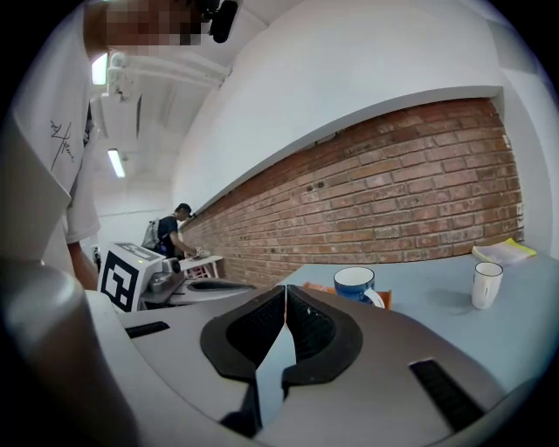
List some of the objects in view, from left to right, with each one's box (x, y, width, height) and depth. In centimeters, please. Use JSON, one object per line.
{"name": "orange box", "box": [303, 282, 89, 27], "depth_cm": 23.8}
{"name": "blue mug", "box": [334, 267, 50, 40], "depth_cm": 20.3}

